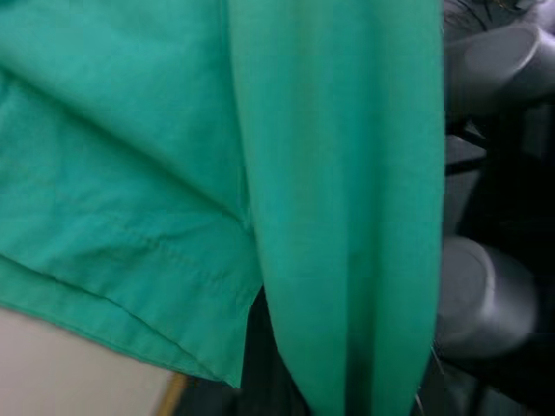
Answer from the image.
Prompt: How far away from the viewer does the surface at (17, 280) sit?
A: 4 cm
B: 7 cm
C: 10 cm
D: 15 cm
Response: C

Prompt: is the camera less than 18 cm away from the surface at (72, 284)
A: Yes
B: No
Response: A

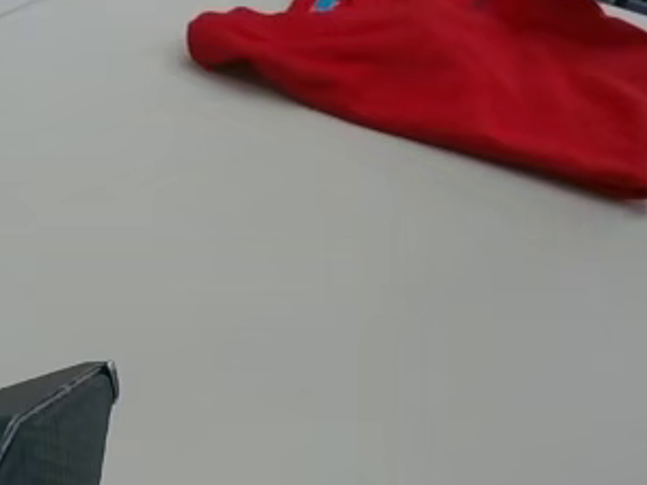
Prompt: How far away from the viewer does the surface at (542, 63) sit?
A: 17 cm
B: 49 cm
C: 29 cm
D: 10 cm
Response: B

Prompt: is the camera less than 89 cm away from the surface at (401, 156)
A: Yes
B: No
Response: A

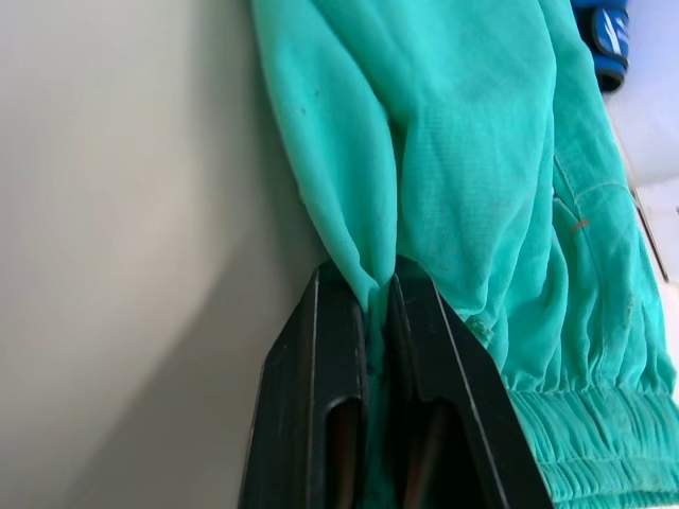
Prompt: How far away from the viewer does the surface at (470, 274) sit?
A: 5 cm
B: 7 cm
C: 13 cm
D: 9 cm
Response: D

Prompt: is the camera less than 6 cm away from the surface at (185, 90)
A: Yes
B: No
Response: B

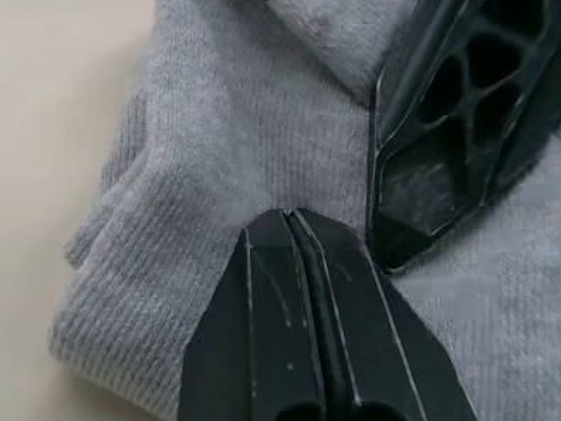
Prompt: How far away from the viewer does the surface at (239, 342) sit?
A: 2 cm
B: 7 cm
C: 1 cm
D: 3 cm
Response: B

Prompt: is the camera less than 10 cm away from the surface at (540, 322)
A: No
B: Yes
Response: B

